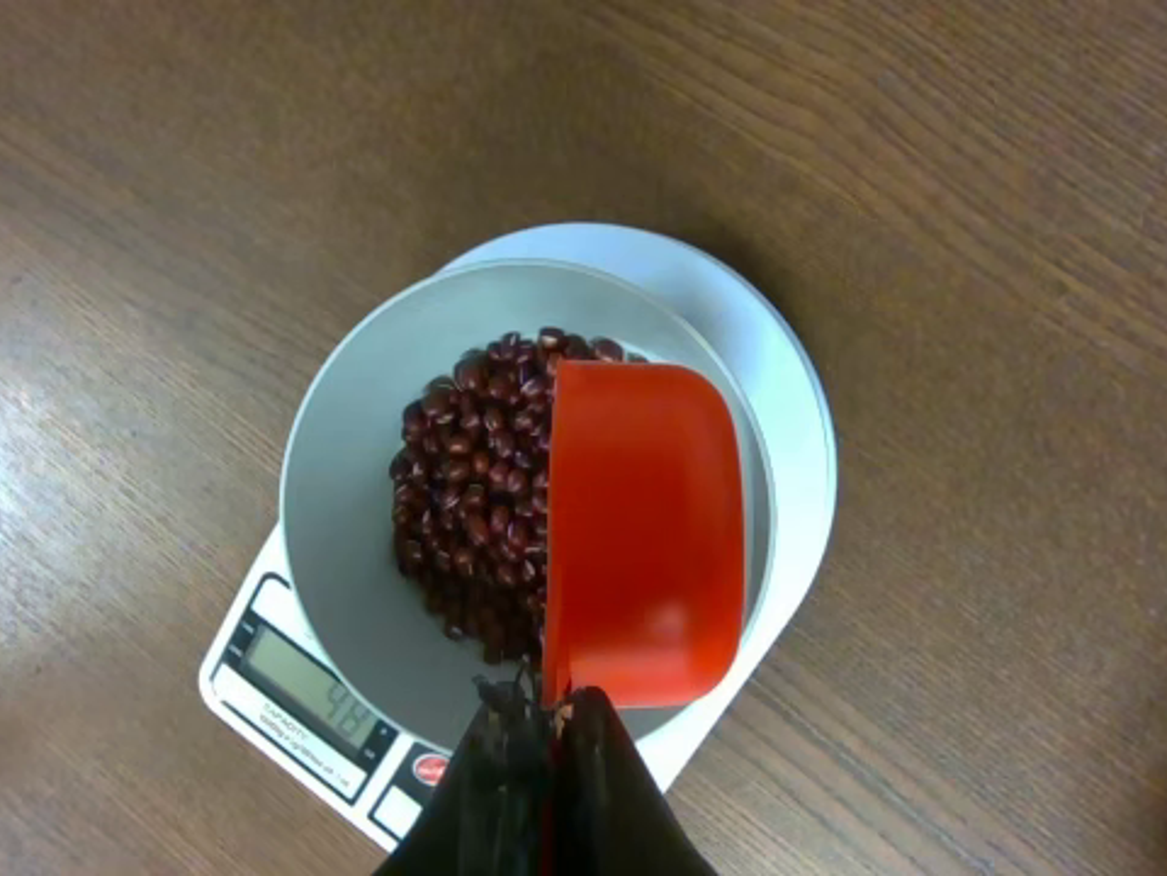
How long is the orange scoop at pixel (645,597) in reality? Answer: 5.1 cm.
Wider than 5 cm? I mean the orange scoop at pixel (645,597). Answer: No.
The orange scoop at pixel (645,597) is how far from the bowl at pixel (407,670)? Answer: 11.4 cm.
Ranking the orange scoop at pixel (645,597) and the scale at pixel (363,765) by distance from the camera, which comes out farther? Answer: The scale.
